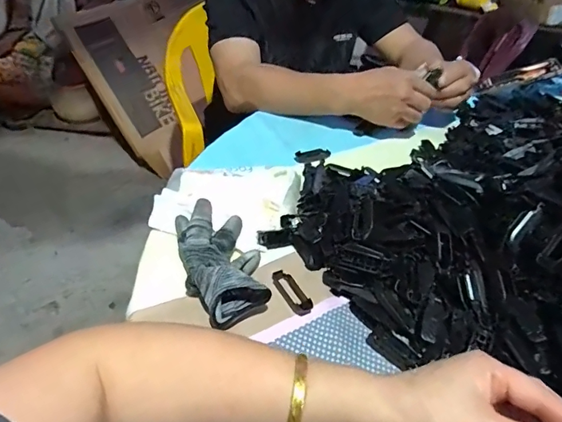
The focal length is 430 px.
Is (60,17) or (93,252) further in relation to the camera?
(60,17)

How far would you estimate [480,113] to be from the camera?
756 millimetres

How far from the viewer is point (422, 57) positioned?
101.6 centimetres

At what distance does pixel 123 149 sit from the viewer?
2.405 m

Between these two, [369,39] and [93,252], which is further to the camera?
[93,252]

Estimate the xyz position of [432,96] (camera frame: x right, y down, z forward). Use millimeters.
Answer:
(238, -181, 676)

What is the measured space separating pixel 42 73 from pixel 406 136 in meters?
2.284

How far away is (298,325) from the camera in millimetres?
401

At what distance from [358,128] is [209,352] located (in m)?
0.518

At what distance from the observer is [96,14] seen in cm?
211.6

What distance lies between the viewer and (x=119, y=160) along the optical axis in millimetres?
2395

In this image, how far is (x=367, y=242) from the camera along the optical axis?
1.404 feet

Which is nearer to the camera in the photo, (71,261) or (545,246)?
(545,246)

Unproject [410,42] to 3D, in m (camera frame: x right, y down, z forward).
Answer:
(0.306, -0.399, 1.020)

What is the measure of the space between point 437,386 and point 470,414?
0.072 feet

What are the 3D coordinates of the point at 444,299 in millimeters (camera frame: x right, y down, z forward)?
(152, 82, 399)

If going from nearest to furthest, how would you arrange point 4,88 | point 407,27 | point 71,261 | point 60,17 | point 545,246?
point 545,246, point 407,27, point 71,261, point 60,17, point 4,88

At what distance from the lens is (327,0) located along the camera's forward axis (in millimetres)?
1029

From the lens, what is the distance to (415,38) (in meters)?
1.013

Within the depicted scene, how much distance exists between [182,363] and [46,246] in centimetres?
158.5

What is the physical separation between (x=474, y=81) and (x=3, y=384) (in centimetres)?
73.6

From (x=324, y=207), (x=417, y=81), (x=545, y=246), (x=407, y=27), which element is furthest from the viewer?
(x=407, y=27)

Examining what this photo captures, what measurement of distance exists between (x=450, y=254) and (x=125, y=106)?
2058mm
